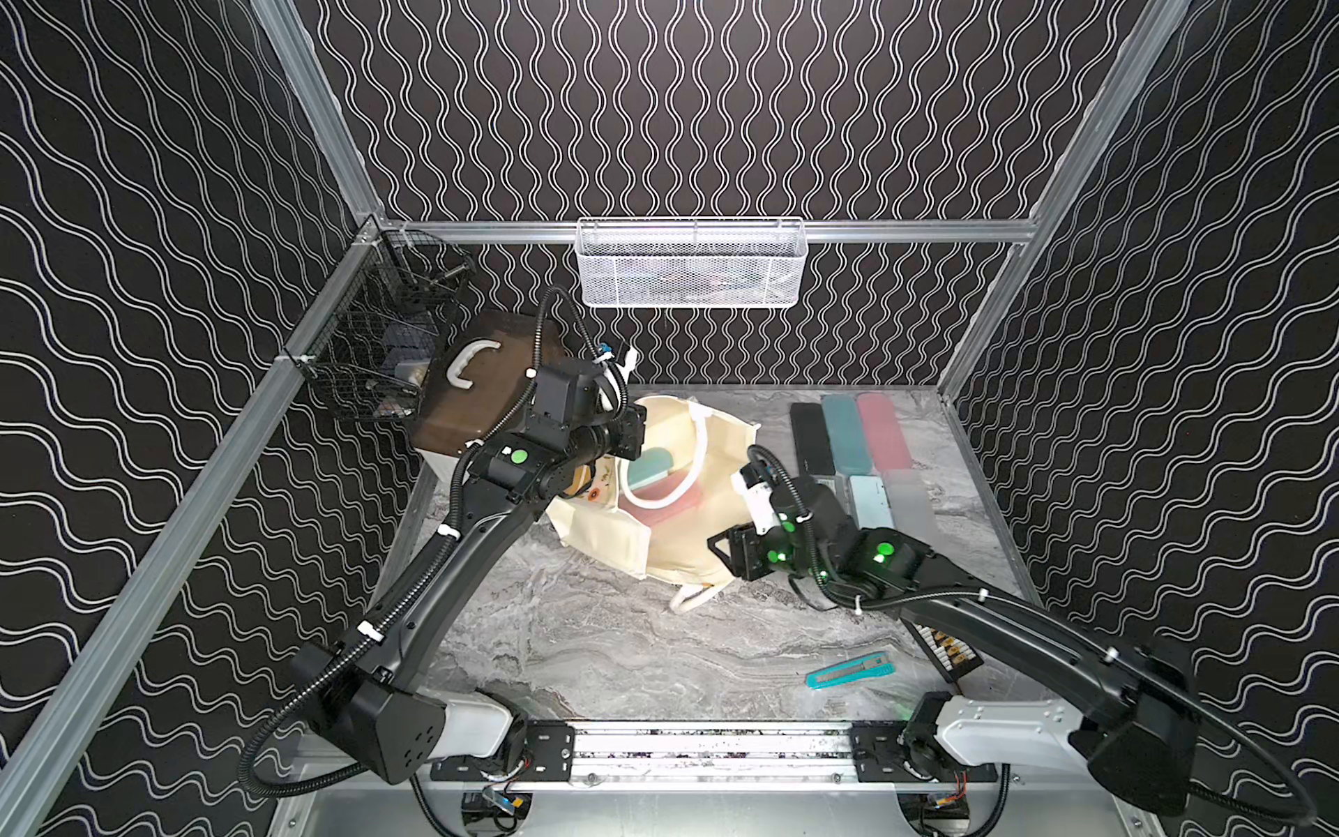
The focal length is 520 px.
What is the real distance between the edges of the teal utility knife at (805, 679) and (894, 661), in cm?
14.7
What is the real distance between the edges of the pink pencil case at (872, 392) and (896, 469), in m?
0.204
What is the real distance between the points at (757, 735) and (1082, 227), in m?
0.975
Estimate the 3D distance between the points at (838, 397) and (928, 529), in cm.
36.4
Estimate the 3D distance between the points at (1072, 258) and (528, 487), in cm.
97.6
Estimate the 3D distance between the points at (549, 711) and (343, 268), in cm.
78.2
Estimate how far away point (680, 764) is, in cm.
75.1
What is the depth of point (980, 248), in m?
0.999
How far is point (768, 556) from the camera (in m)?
0.648
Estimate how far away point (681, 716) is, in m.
0.796
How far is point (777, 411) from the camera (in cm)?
117.4
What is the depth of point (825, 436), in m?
1.124
